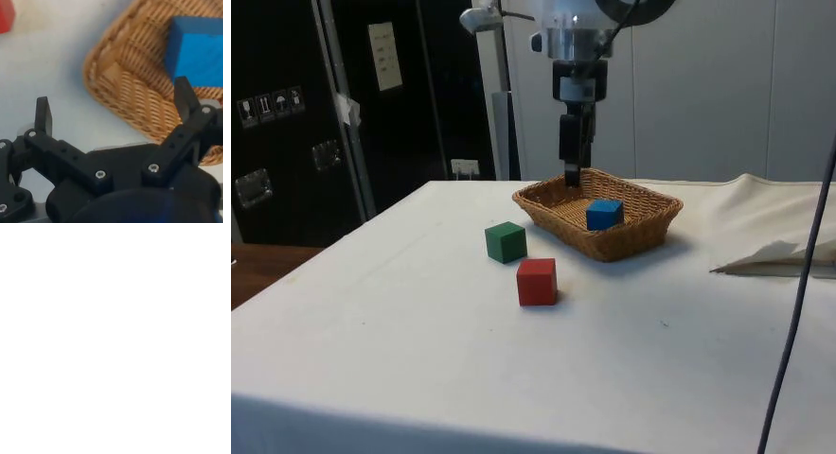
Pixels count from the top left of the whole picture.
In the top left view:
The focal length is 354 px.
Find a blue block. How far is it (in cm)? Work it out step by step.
Pixel: (201, 49)
Endpoints: (197, 86), (206, 17)
Size in pixels = sqrt((206 - 197)^2 + (86 - 17)^2) = 70 px
True size ≈ 6.6 cm
Distance = focal length * true size / size in pixels = 354 * 6.6 / 70 = 33.4 cm
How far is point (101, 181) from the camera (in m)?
0.134
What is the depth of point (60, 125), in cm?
43.9
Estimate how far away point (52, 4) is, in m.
0.354
